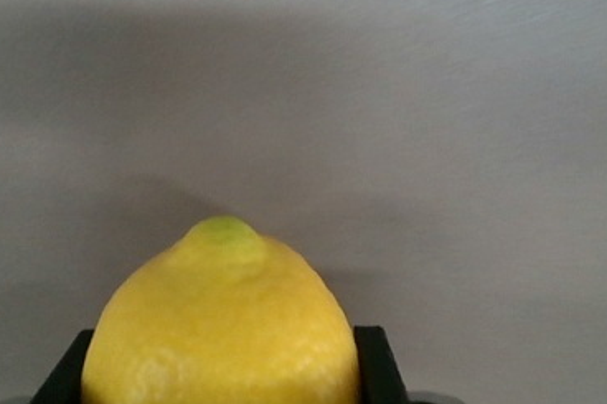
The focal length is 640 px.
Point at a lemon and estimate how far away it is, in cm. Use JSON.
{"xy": [223, 388], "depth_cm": 11.4}
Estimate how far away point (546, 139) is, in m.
0.179
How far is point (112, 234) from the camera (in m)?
0.187
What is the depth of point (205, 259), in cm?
13.3
